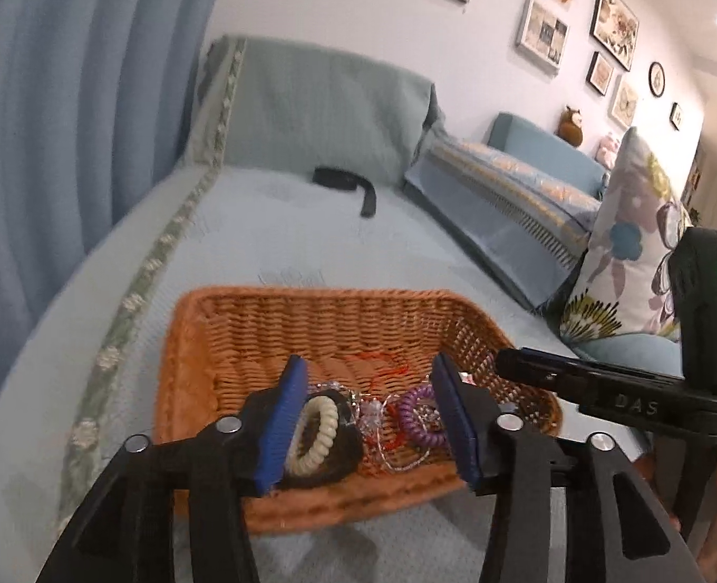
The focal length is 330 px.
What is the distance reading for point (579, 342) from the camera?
0.451 metres

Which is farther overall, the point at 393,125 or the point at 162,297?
the point at 393,125

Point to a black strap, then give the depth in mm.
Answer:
(345, 183), 932 mm

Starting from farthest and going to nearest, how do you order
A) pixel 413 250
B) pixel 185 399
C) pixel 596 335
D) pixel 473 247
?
pixel 473 247, pixel 413 250, pixel 596 335, pixel 185 399

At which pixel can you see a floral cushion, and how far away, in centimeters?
(630,249), 37.1 centimeters

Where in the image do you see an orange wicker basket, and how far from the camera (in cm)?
[203, 354], 23.6 cm

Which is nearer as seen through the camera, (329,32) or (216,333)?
(216,333)

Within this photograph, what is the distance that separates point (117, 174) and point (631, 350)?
1027 millimetres

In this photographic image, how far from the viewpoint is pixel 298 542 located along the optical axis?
0.158m

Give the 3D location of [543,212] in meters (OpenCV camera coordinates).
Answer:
(0.378, -0.159, 0.571)

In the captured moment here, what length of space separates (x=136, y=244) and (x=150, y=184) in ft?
1.235

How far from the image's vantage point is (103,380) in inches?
8.31

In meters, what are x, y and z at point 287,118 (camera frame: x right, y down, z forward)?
(-0.229, -0.542, 0.901)

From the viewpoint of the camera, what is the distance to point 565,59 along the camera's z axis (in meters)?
1.077

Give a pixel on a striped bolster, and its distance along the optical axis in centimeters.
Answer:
(519,196), 63.6 centimeters

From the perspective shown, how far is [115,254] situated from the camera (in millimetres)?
378

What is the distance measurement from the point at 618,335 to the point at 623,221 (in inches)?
7.59

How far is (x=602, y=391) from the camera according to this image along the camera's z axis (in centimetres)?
10.7

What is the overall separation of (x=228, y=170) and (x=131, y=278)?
0.616 m

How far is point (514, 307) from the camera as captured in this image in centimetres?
53.0

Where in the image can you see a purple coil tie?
(419, 418)

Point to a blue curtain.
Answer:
(55,117)

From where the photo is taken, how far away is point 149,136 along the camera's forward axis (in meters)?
0.578
